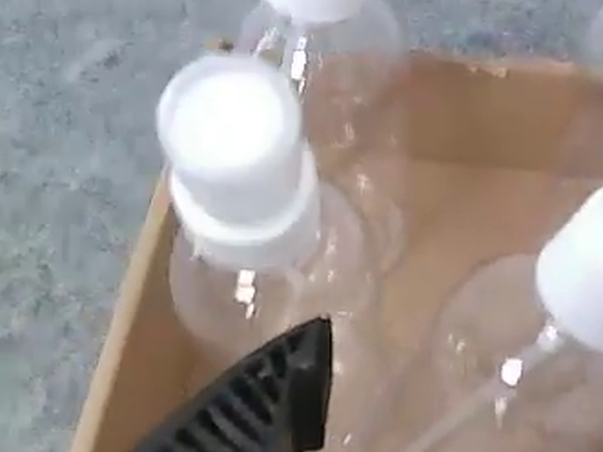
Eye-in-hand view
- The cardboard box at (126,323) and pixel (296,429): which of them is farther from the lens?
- the cardboard box at (126,323)
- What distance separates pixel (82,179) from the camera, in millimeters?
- 318mm
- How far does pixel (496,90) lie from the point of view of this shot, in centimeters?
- 25.2cm
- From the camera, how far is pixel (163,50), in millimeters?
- 349mm
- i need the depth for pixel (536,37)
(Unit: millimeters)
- 324mm
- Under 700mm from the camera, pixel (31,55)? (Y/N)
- Y
